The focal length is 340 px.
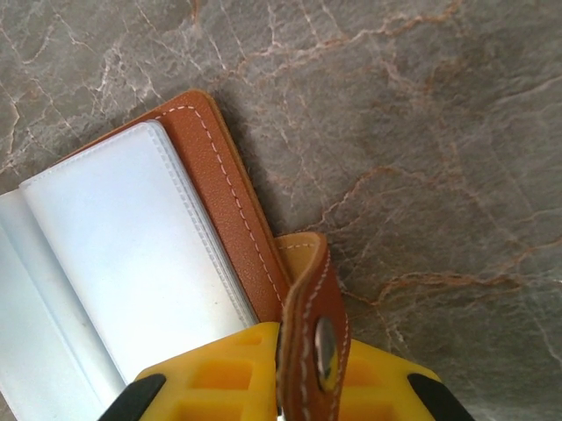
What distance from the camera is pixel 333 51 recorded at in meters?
0.07

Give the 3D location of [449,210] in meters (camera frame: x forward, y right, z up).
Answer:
(0.071, 0.034, 0.000)

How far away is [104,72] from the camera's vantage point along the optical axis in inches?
3.72

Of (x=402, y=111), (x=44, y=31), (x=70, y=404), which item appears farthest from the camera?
(x=70, y=404)

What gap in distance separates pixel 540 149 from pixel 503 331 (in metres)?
0.04

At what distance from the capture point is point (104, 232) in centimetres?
9.6

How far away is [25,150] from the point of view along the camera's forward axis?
0.12 meters

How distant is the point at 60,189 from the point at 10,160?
1.75 inches

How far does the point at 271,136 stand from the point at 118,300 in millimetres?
68

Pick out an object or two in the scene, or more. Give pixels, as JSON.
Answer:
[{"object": "snap strap", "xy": [320, 324]}]

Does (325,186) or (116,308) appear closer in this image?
(325,186)

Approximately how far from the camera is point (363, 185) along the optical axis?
3.02 inches

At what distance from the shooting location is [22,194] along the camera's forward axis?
104 mm

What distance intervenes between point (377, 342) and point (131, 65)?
0.10 metres

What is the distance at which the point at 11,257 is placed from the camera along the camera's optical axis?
11.4 centimetres

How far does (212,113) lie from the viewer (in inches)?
3.05

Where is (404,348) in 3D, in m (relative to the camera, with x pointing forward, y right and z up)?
(0.085, 0.030, -0.035)

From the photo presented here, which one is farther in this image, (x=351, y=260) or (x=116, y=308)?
(x=116, y=308)
